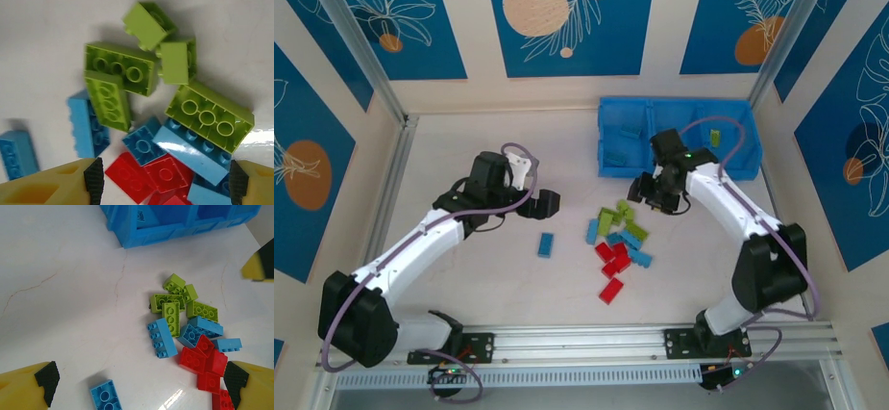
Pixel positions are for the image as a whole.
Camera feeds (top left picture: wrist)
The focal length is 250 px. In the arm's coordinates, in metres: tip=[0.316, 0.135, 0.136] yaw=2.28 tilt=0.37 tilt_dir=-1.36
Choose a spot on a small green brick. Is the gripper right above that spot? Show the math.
Small green brick: at (148, 24)
Spot straight below the gripper: (211, 85)
Offset right in the picture ≈ -0.044 m
Offset up in the picture ≈ 0.050 m
Picture right, in the arm's axes = (cos(yaw), sin(yaw)) = (cos(2.28), sin(2.28)) = (-0.651, 0.759)
Picture up, in the arm's axes = (-sin(yaw), cos(yaw)) = (-0.759, -0.651)
Move = offset right * picture right + offset up * picture up = -0.044 * (-0.651, 0.759) + 0.050 * (-0.759, -0.651) = (-0.009, -0.066) m
Goal = tip + move = (0.316, 0.135) + (-0.009, -0.066) = (0.307, 0.069) m
Length of the move = sqrt((-0.009)^2 + (-0.066)^2) = 0.067 m
Lined up (within 0.02 m)? 0.067 >= 0.02, so no
